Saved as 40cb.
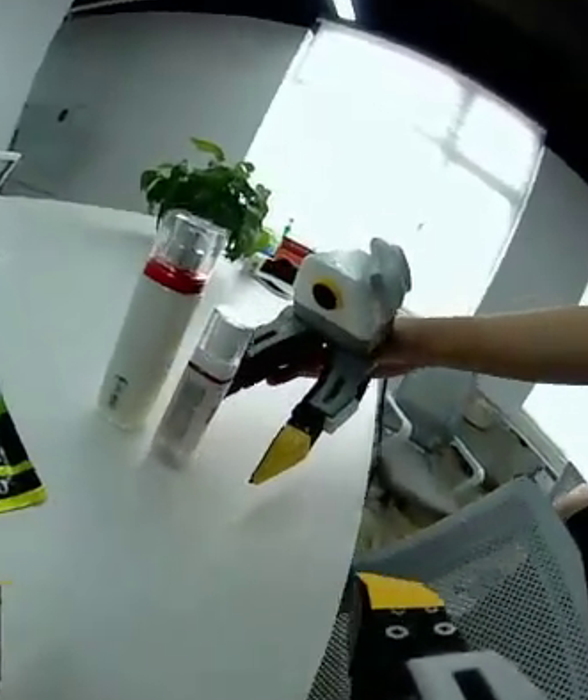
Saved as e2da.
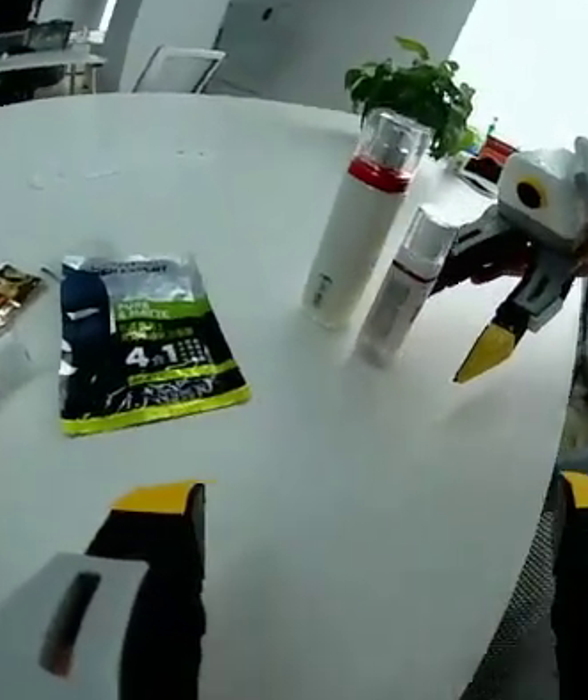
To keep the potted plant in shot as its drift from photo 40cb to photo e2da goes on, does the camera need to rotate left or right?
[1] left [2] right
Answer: 2
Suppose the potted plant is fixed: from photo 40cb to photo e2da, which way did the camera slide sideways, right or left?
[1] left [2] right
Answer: 1
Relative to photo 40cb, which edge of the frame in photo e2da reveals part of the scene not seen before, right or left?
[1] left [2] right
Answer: 1
